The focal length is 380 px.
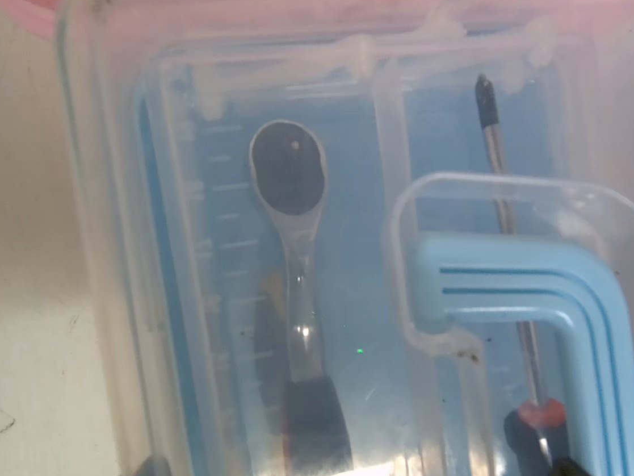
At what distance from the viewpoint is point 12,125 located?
0.194 m

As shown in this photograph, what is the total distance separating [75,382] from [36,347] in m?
0.023

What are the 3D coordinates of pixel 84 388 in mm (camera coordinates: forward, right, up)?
(191, -110, -68)

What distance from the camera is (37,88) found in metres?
0.195

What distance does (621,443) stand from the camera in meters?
0.081

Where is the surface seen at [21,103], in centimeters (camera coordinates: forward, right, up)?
(19.4, -13.4, 5.7)

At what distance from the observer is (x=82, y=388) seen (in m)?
0.191

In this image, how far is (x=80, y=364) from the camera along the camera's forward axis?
0.191 metres

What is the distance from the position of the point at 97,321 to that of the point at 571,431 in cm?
19.9

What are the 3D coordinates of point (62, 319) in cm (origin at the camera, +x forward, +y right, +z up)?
(19.2, -11.8, -3.7)

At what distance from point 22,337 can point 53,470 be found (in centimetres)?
6.1

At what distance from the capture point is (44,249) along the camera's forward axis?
0.192 m

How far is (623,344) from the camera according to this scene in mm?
80

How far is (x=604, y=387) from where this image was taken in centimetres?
8.0

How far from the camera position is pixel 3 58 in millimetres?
195
